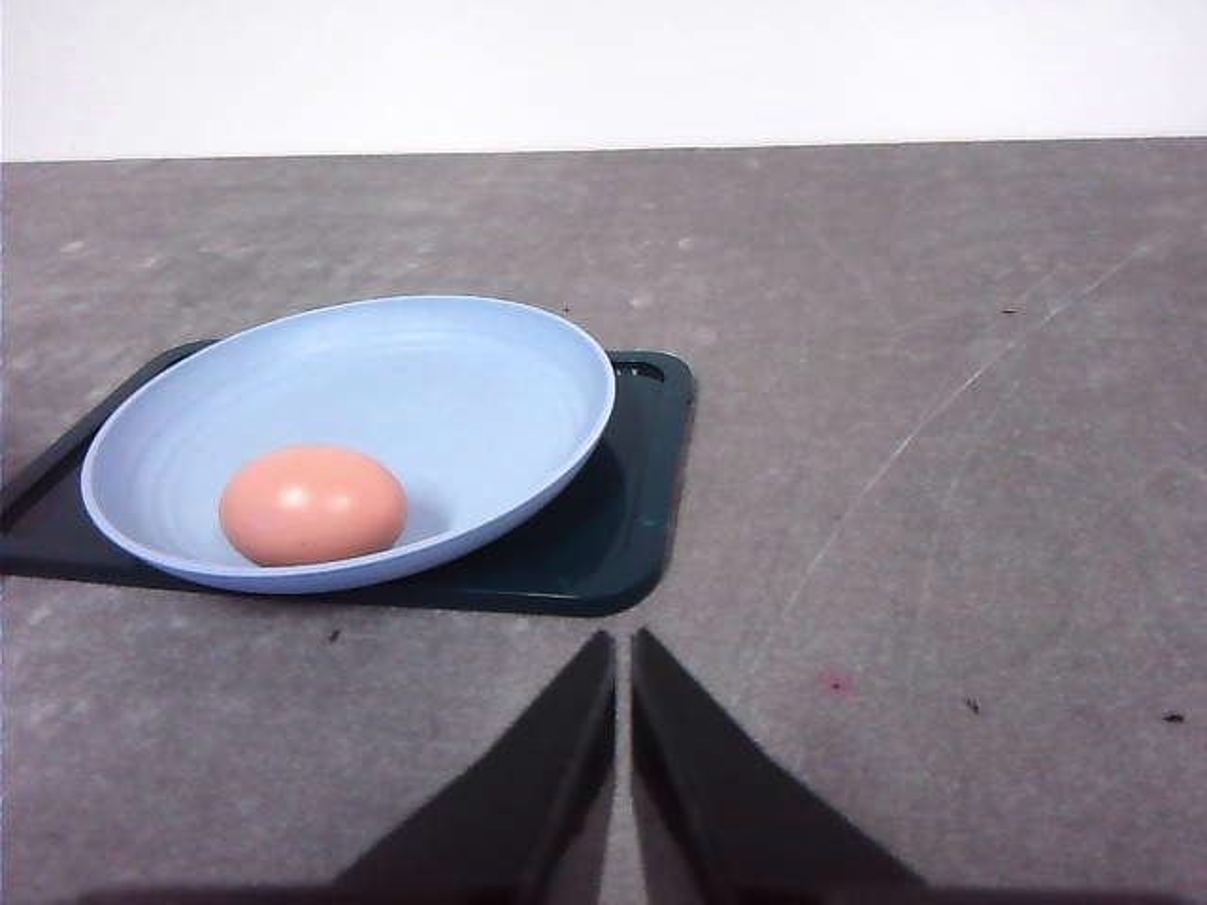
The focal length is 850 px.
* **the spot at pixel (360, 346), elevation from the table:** 1.7 cm.
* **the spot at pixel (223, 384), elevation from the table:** 2.0 cm.
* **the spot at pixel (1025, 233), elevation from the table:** 0.0 cm.
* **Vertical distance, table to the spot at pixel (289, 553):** 2.7 cm.
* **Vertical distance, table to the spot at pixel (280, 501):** 4.1 cm.
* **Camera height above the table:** 20.5 cm.
